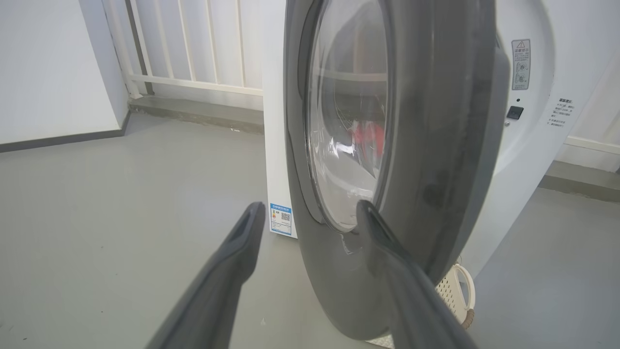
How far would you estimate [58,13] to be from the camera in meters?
1.037

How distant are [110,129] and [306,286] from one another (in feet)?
4.877

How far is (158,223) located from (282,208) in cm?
45.7

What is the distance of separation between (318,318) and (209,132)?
1359 millimetres

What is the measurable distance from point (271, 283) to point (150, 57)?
1695 millimetres

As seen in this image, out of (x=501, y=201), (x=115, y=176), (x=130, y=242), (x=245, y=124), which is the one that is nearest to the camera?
(x=501, y=201)

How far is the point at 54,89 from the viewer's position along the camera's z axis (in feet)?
3.743

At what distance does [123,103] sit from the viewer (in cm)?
148.0

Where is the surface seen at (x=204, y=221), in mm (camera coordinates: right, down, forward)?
(-370, 122, 826)

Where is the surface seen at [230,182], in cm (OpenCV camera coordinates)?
(-34.9, -2.0, 104.2)

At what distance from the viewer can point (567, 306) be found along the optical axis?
0.612 m

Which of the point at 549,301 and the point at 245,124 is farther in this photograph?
the point at 245,124

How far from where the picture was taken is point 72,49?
3.676 feet

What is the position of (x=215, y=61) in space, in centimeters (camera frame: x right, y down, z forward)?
(-57.3, -77.3, 142.4)

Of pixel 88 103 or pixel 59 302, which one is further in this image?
pixel 88 103

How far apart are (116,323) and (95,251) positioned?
283 mm

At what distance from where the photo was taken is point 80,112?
1.236m

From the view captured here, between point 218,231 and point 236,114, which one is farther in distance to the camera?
point 236,114

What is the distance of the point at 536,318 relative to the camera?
58.3 cm

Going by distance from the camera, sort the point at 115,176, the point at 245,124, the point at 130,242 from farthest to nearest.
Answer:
the point at 245,124, the point at 115,176, the point at 130,242

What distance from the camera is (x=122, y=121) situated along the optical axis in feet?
4.695

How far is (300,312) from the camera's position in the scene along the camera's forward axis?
582mm

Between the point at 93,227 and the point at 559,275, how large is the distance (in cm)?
152.7
